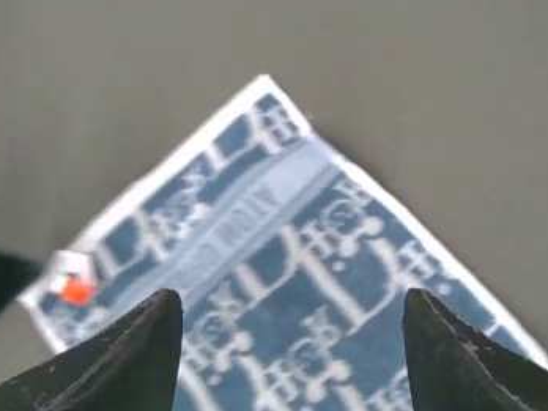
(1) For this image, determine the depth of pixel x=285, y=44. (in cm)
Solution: 43.9cm
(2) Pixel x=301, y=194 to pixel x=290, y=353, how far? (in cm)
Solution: 10.2cm
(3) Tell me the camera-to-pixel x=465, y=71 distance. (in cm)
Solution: 39.0cm
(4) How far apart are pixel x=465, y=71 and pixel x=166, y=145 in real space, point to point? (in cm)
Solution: 21.5cm
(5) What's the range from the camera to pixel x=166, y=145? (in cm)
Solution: 45.5cm
